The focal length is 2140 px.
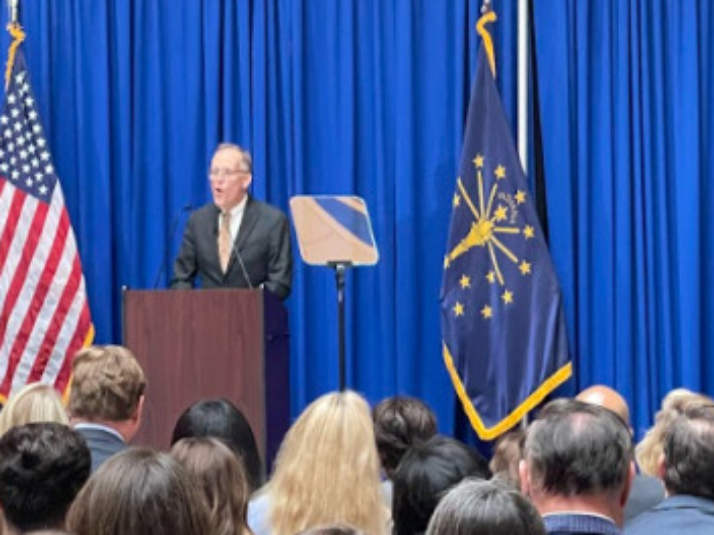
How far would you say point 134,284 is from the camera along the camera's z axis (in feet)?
34.1

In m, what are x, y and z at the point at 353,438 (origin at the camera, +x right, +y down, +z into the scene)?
(-0.01, 0.40, 5.02)

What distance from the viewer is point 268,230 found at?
366 inches

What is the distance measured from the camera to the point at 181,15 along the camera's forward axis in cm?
1040

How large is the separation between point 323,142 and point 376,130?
267 mm

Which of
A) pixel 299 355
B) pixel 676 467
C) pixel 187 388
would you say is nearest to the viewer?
pixel 676 467

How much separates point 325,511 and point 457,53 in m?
5.27

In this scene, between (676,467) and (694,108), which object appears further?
(694,108)

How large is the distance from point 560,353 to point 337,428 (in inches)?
181

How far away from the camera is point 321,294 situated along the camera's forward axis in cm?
1024

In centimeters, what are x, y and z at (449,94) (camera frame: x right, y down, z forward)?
(43, -81, 1007)

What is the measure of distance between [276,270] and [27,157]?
145 centimetres

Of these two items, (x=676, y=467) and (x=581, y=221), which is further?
(x=581, y=221)

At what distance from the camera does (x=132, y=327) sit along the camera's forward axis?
346 inches

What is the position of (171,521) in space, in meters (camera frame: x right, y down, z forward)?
(-0.30, 0.42, 3.50)

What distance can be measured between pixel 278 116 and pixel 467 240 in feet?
4.14

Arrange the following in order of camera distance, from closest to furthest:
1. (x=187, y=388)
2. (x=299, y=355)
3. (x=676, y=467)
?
(x=676, y=467)
(x=187, y=388)
(x=299, y=355)

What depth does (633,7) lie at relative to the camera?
991cm

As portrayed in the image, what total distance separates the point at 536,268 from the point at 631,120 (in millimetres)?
899

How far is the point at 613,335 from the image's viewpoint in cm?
992

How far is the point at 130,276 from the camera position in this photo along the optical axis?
1040cm

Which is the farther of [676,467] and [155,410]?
[155,410]

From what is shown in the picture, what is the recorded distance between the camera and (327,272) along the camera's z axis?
10234 millimetres
